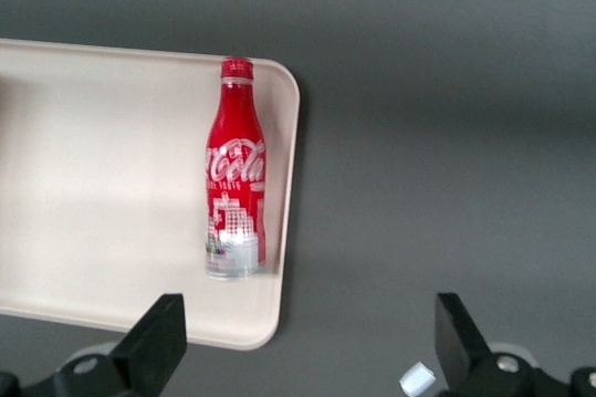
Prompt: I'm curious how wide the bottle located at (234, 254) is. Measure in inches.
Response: 2.0

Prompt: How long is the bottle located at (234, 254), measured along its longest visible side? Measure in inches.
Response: 7.4

